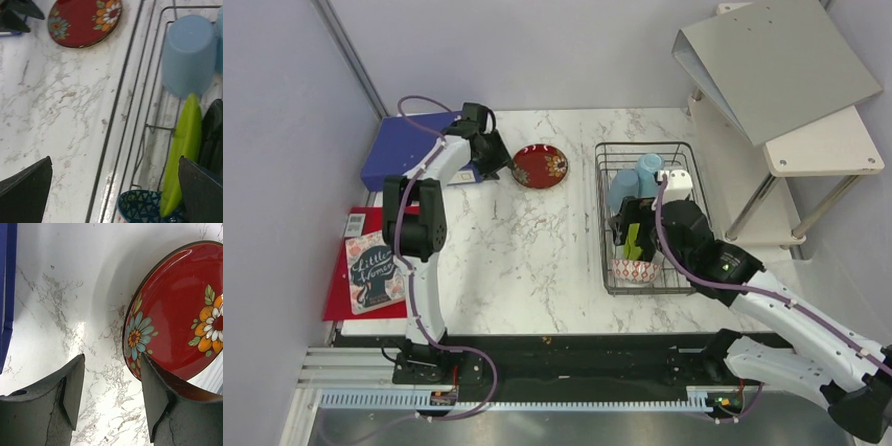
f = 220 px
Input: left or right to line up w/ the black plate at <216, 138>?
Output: right
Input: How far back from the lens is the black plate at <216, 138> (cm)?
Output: 22.8 cm
